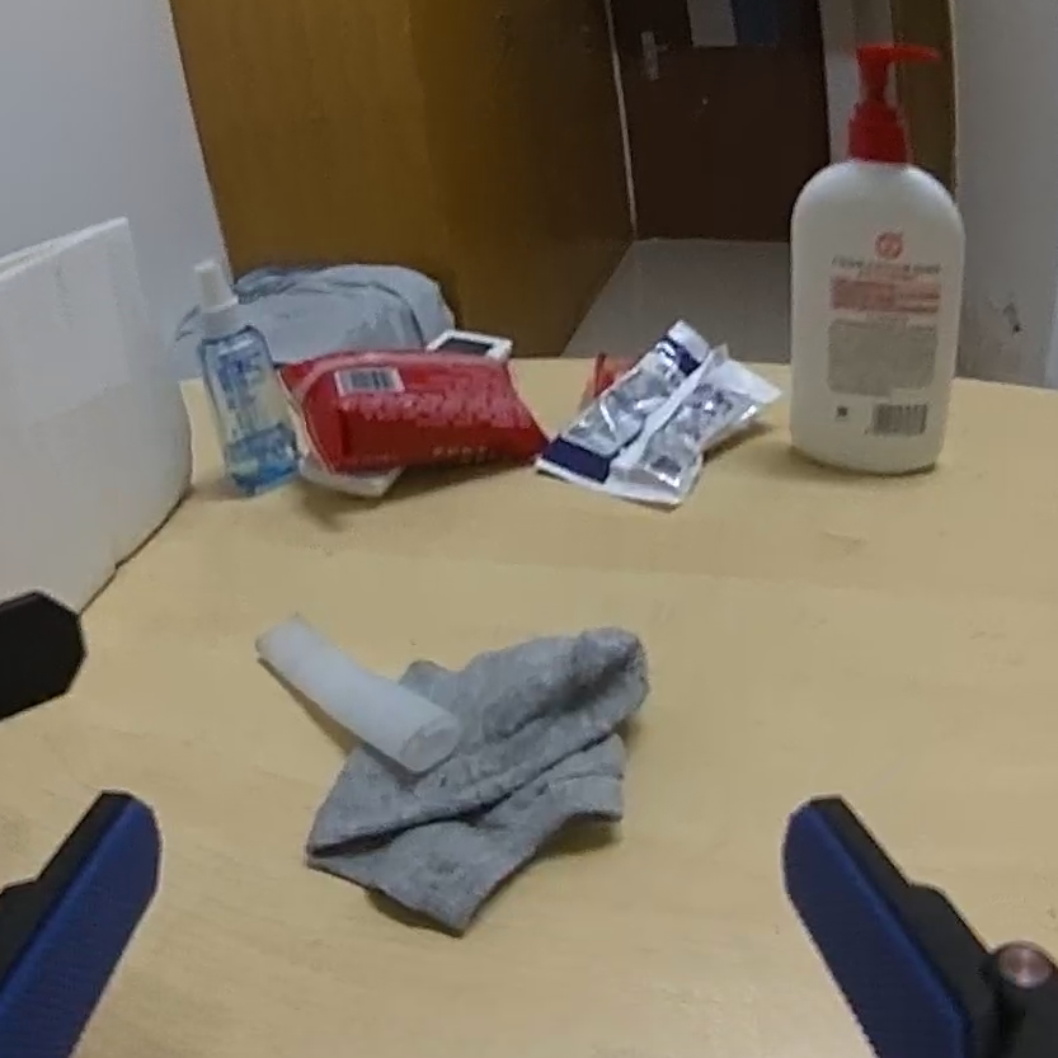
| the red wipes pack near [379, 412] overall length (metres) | 0.109 |
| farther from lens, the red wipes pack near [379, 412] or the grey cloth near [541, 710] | red wipes pack |
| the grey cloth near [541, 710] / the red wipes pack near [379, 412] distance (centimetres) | 18.6 |
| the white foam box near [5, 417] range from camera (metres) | 0.290 |
